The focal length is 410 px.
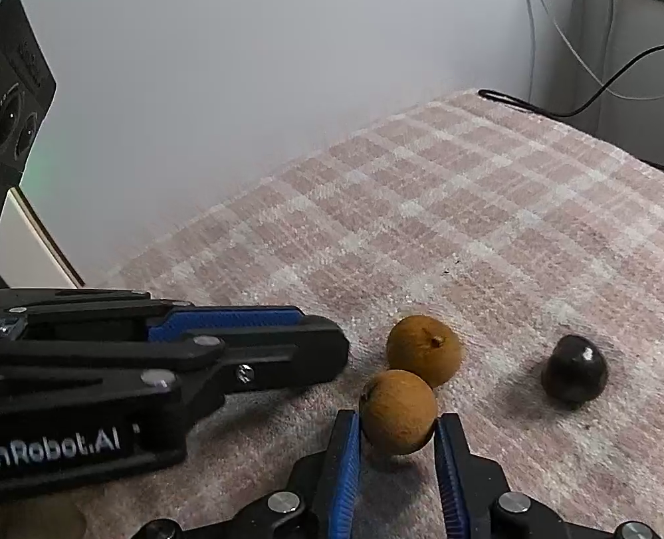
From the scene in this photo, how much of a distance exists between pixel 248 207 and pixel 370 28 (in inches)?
6.65

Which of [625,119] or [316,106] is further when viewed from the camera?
[625,119]

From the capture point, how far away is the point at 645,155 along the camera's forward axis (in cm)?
40.8

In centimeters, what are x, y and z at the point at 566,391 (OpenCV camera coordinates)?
(8.2, 4.2, 12.2)

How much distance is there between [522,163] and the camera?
0.771ft

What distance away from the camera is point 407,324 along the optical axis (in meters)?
0.14

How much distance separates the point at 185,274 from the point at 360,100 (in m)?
0.19

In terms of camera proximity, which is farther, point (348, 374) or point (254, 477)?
point (348, 374)

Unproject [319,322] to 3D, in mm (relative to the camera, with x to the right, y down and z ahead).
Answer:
(-4, 17, 136)

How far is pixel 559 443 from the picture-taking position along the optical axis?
0.12 meters

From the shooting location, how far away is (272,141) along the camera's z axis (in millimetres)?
287

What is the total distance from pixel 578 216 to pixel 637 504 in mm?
151

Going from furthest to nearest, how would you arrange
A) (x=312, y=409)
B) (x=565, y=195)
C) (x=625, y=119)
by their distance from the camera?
(x=625, y=119) > (x=565, y=195) > (x=312, y=409)

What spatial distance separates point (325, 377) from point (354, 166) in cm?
17.1

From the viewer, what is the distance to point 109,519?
0.12m

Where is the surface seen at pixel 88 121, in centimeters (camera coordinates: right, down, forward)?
(-15.0, -9.3, 20.6)

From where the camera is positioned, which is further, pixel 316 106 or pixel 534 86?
pixel 534 86

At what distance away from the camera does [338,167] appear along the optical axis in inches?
10.32

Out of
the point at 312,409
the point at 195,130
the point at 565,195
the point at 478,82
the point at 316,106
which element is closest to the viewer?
the point at 312,409

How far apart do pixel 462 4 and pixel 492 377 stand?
333 millimetres

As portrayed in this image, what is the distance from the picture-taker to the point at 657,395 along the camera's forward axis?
0.12m

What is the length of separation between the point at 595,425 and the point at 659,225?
0.458ft

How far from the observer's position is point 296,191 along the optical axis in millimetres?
251
